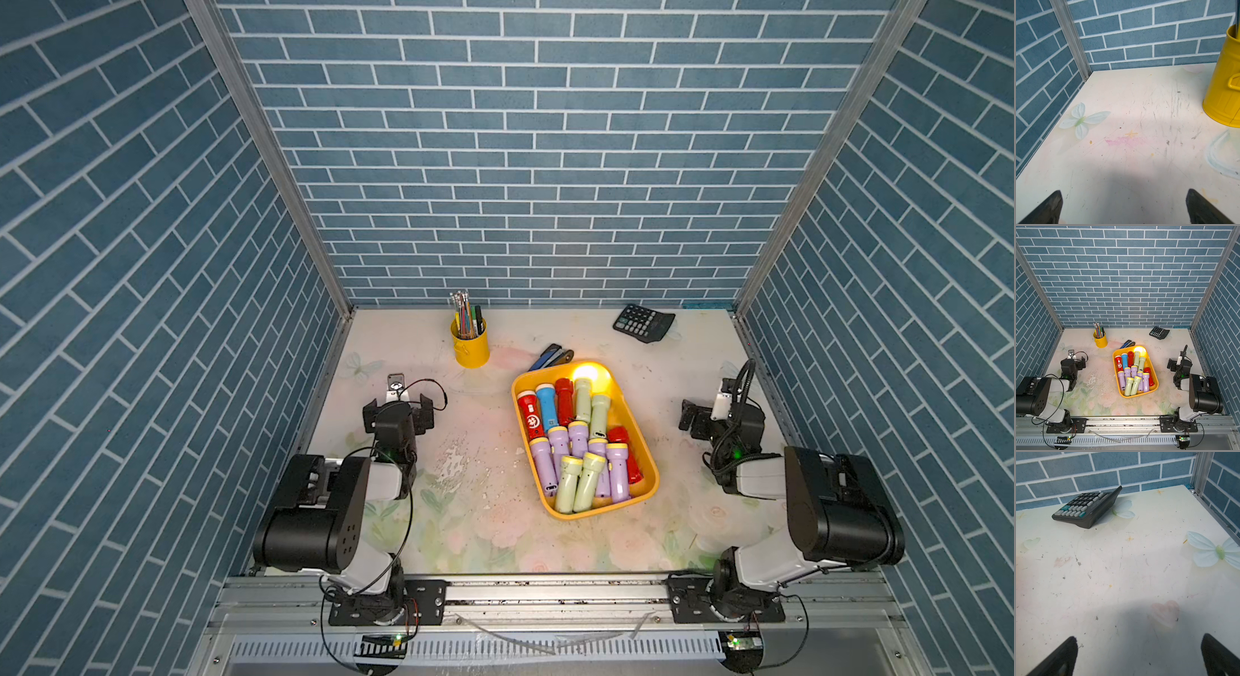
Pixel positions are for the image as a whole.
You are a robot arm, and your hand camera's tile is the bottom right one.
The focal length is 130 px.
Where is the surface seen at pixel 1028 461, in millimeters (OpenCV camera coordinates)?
(-242, -233, 330)

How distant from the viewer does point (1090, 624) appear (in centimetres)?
16.1

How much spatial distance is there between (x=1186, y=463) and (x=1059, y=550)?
1.225 ft

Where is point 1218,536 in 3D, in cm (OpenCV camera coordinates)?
(17.9, -5.0, 23.9)

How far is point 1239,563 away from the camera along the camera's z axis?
196 mm

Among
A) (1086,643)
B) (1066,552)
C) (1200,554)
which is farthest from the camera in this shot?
(1066,552)

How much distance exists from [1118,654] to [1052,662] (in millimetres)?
85

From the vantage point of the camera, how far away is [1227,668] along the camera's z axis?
0.200ft

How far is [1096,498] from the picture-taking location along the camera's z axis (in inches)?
12.82

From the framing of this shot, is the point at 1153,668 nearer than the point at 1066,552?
Yes

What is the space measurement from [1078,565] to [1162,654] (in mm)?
178

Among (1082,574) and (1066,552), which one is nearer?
(1082,574)

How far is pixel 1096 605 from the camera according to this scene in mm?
175

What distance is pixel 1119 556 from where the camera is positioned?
8.94 inches

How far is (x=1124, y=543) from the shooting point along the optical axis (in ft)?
0.804

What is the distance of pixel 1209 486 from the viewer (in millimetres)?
334

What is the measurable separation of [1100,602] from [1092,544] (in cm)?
12.1
